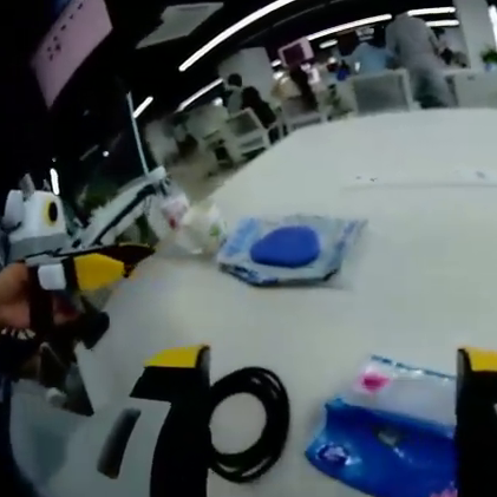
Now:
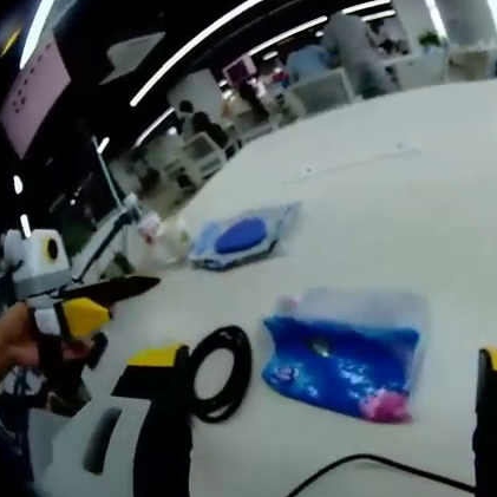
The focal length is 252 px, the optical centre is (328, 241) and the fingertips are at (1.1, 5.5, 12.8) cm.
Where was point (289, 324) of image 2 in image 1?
[358, 410]
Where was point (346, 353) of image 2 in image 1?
[417, 448]
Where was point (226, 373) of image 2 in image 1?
[254, 431]
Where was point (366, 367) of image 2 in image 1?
[437, 465]
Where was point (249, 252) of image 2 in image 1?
[297, 272]
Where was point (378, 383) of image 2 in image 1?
[446, 482]
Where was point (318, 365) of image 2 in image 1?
[379, 454]
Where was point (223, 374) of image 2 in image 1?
[251, 432]
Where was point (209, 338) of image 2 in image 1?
[234, 375]
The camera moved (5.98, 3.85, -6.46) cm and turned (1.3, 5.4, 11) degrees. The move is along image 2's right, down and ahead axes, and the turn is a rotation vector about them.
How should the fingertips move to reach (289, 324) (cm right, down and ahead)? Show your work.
Match in image 1: (358, 410)
Lens distortion: too large to triangulate
Estimated depth ≈ 19.6 cm
Right of the camera ≈ -3.2 cm
Down from the camera ≈ 6.8 cm
Offset = (right, down, depth) - fingertips = (-3.2, 6.8, 19.6) - (1.1, 5.5, 12.8) = (-4.3, 1.3, 6.8) cm
Between the fingers? no
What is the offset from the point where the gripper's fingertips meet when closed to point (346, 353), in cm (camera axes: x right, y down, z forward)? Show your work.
Match in image 1: (417, 448)
Lens distortion: too large to triangulate
Estimated depth ≈ 18.4 cm
Right of the camera ≈ 1.4 cm
Down from the camera ≈ 8.9 cm
Offset = (right, down, depth) - fingertips = (1.4, 8.9, 18.4) - (1.1, 5.5, 12.8) = (0.3, 3.4, 5.6) cm
Between the fingers? no
